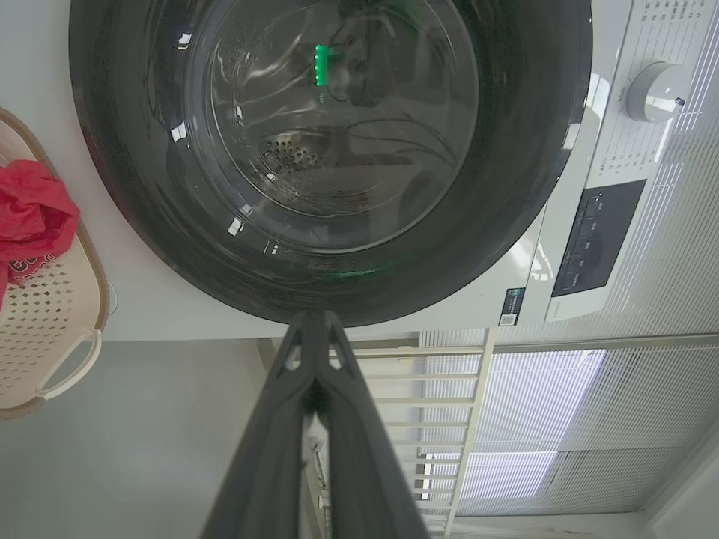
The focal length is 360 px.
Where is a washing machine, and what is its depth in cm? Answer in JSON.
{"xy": [378, 158], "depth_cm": 42.3}
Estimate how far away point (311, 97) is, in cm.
40.6
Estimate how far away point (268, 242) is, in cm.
45.5
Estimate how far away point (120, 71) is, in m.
0.339
